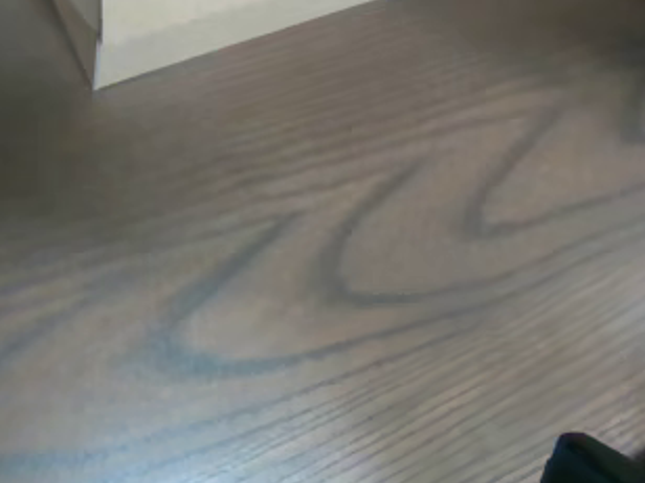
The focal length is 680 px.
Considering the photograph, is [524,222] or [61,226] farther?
[524,222]

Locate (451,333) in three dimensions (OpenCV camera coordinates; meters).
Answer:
(0.068, 0.050, 0.386)

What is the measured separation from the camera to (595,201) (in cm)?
44.2

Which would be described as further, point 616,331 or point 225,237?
point 616,331

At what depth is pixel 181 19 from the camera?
29.0 centimetres

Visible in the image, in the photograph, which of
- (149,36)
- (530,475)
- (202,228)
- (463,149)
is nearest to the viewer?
(149,36)

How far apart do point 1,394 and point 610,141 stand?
0.39 meters

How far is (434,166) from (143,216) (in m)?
0.17

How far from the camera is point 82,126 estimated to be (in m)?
0.34

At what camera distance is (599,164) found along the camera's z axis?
449 mm

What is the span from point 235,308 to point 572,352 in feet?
0.65

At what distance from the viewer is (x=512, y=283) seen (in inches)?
16.04

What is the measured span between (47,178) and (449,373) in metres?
0.23

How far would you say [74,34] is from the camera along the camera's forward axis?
13.20 inches

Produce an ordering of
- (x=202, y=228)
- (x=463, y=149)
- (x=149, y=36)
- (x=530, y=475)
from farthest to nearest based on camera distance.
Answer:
(x=463, y=149), (x=530, y=475), (x=202, y=228), (x=149, y=36)

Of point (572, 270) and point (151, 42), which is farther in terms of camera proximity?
point (572, 270)

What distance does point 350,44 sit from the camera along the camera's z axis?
405 millimetres

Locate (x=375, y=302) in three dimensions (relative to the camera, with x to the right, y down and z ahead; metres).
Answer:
(0.027, 0.032, 0.374)

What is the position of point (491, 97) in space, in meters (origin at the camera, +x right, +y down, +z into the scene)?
(0.101, -0.088, 0.432)

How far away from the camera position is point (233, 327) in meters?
0.34

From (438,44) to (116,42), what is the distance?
21.8 centimetres

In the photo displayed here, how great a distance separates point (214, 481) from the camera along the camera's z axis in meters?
0.32

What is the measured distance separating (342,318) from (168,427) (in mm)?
106
